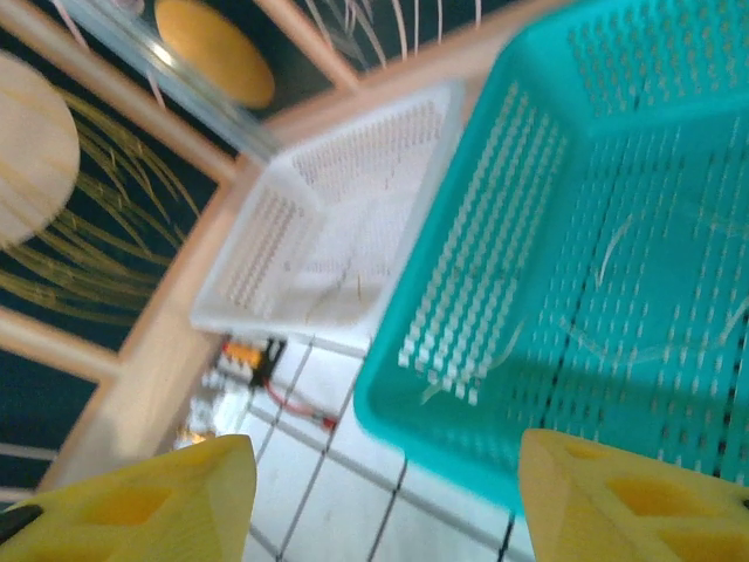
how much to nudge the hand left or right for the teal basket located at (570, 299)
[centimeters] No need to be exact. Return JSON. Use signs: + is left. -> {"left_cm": -14}
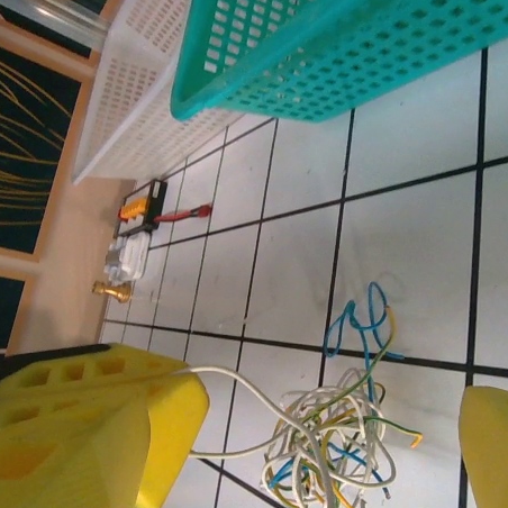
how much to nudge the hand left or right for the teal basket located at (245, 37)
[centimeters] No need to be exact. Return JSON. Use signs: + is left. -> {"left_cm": 4}
